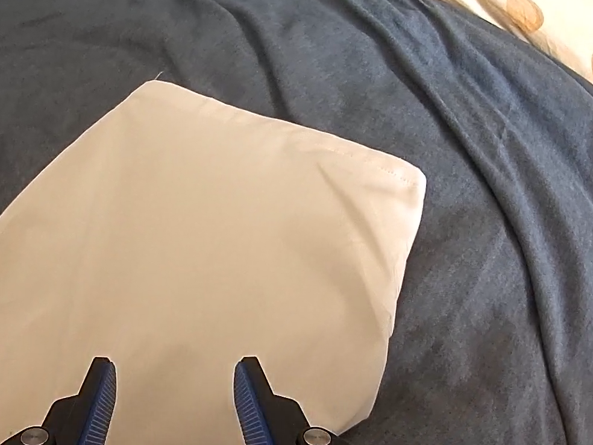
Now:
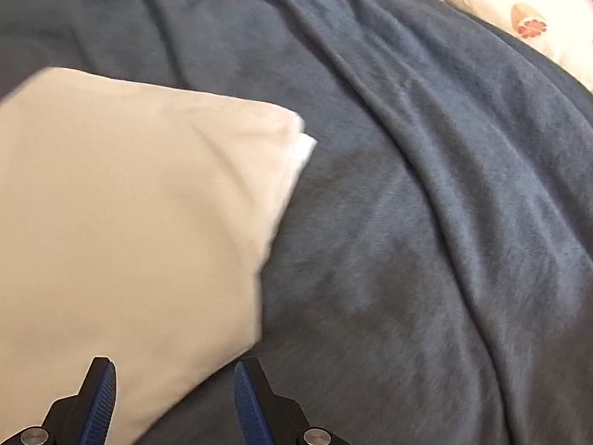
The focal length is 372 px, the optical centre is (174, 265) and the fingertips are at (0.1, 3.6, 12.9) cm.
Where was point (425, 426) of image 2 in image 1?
out of view
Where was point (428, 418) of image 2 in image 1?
out of view
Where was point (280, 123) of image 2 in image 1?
[408, 181]
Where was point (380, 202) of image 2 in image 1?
[484, 268]
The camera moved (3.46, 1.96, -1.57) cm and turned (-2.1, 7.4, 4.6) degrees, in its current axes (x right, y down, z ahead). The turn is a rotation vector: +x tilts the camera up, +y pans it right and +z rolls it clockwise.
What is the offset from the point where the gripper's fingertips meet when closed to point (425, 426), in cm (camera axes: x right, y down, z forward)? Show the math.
Same point in image 1: out of view, so can't triangulate
Estimated depth ≈ 13.9 cm
Right of the camera ≈ 12.3 cm
Down from the camera ≈ 7.8 cm
Offset = (right, down, depth) − fingertips = (12.3, 7.8, 13.9) − (0.1, 3.6, 12.9) = (12.2, 4.2, 1.0) cm
Between the fingers? no
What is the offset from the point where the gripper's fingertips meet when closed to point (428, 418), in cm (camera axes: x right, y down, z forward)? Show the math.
Same point in image 1: out of view, so can't triangulate
Estimated depth ≈ 14.1 cm
Right of the camera ≈ 12.6 cm
Down from the camera ≈ 7.5 cm
Offset = (right, down, depth) − fingertips = (12.6, 7.5, 14.1) − (0.1, 3.6, 12.9) = (12.5, 3.9, 1.2) cm
Between the fingers? no
